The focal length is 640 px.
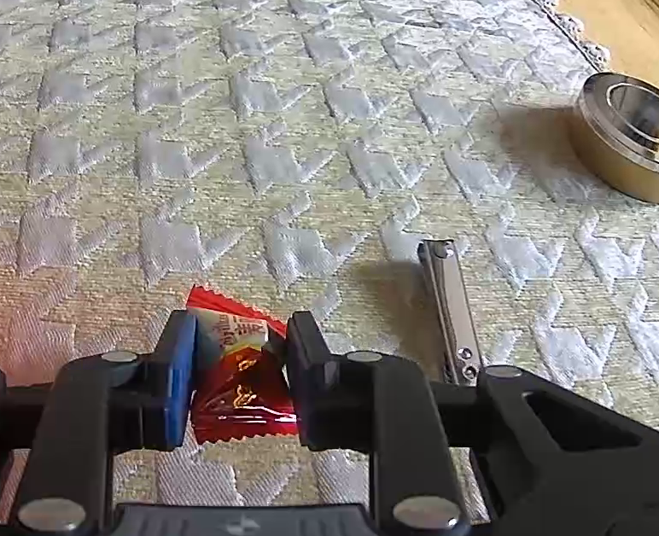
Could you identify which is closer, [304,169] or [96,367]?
[96,367]

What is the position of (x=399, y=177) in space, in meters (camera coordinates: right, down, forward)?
(0.029, -0.037, 0.260)

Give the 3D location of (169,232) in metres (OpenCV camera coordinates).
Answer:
(-0.056, -0.012, 0.220)

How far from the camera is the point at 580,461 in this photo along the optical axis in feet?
0.24

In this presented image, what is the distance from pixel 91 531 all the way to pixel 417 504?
0.04m

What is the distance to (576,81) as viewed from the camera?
1.120 feet

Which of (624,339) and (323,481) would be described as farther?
(624,339)

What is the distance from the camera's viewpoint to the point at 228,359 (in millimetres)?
126

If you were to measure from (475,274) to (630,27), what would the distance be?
0.31m

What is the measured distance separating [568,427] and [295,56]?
258 mm

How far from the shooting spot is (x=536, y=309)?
229mm

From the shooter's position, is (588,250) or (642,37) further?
(642,37)

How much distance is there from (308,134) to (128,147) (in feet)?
0.25

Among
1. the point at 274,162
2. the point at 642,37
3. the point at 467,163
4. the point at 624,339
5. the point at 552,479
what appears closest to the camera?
the point at 552,479

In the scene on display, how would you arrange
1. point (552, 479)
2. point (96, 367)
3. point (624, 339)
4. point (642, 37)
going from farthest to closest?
1. point (642, 37)
2. point (624, 339)
3. point (96, 367)
4. point (552, 479)

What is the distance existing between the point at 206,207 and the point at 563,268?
142mm

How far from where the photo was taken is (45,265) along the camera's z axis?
20.1 centimetres

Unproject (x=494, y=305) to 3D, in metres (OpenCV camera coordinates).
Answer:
(0.060, 0.014, 0.227)

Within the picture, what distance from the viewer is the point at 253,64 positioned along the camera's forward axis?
11.59 inches

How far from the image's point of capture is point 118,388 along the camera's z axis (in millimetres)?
95

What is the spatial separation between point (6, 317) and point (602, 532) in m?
0.18

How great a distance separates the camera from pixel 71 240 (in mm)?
210

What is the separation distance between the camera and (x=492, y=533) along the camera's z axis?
6.2 cm
